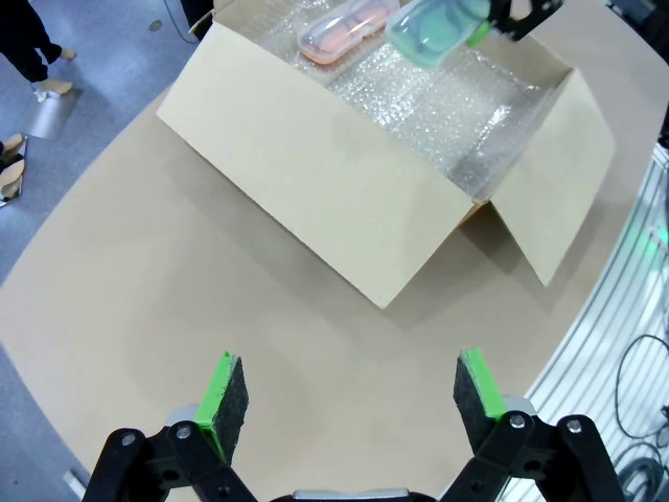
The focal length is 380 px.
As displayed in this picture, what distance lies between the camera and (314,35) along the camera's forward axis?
1.407 feet

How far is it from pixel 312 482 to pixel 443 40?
458 mm

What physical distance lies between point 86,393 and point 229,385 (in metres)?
0.392

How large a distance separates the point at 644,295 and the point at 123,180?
87.9 cm

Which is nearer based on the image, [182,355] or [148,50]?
[182,355]

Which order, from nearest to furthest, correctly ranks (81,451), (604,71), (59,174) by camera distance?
(81,451)
(604,71)
(59,174)

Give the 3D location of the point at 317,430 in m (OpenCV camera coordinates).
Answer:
(-0.018, 0.183, 0.373)

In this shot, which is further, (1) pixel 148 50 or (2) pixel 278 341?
(1) pixel 148 50

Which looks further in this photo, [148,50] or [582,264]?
[148,50]

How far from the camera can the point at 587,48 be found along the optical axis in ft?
1.589

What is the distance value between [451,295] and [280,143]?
0.788ft

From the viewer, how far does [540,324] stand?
396mm

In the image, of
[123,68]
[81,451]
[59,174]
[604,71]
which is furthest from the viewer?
[123,68]

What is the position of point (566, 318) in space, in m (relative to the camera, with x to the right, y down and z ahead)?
(0.282, 0.075, 0.397)

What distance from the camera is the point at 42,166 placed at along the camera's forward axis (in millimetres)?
1418

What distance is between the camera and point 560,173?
33.7 centimetres

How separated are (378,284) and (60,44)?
2458 mm

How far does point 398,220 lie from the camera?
13.14 inches

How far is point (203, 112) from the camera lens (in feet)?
1.229

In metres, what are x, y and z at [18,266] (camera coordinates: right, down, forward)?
(-0.442, 0.013, 0.400)

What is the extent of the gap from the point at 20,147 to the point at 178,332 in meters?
1.900

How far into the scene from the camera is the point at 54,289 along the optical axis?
396 mm

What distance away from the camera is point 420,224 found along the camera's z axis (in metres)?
0.329
